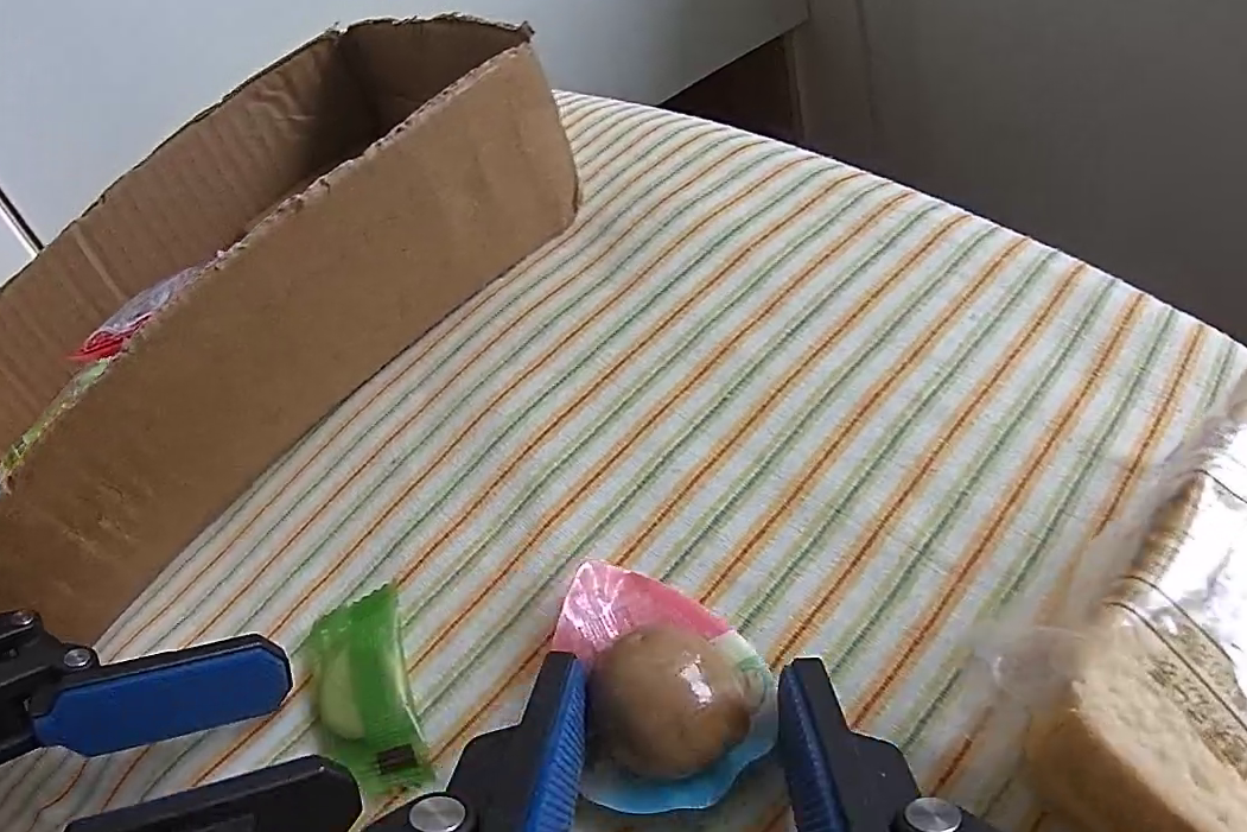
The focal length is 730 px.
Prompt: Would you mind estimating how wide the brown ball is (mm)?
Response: It's about 25 mm across.

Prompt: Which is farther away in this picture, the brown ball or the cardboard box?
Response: I think the cardboard box.

